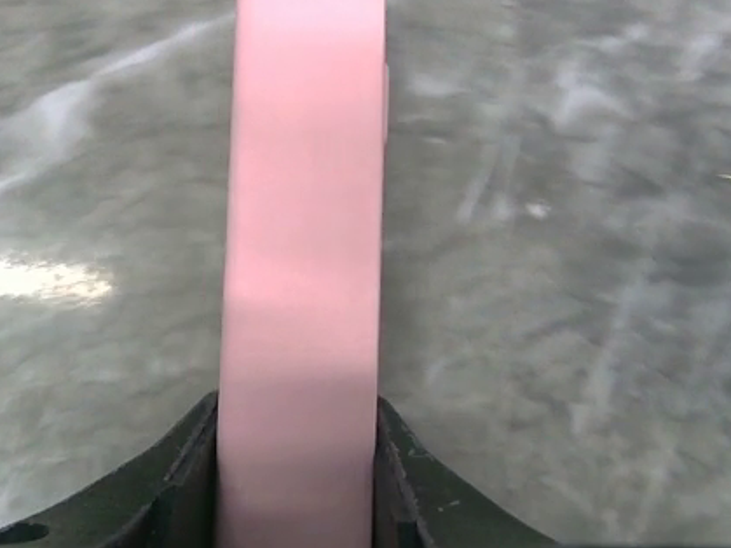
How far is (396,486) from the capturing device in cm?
9.6

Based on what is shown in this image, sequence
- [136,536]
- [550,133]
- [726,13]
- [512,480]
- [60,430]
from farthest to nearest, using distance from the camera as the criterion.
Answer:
[726,13], [550,133], [512,480], [60,430], [136,536]

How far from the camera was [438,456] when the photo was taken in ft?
0.55

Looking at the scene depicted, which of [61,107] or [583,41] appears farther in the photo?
[583,41]

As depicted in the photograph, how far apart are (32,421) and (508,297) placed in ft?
0.39

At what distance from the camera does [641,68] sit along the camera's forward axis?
207 mm

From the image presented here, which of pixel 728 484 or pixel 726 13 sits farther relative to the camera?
pixel 726 13

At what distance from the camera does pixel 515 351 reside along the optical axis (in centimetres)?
17.9

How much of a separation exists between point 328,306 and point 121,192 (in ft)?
0.22

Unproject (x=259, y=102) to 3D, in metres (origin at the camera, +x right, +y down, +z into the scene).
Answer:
(-0.018, -0.029, 0.118)

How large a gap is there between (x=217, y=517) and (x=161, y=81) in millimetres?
102

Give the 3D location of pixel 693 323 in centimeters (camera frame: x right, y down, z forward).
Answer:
(9.4, 1.4, 19.9)

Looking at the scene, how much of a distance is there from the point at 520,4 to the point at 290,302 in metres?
0.13

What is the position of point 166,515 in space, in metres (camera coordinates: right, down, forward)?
(-0.025, 0.031, 0.083)

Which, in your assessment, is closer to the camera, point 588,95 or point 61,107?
point 61,107

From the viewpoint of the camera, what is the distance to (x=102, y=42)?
158 millimetres

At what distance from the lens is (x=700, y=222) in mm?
205

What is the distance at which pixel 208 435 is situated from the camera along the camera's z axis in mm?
114

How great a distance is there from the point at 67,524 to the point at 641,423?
0.520ft

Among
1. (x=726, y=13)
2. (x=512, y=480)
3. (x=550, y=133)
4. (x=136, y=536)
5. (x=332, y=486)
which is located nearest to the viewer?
(x=136, y=536)

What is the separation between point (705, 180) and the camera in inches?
8.20

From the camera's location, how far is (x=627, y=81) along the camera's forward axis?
0.20 meters

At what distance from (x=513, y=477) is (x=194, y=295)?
0.09 m
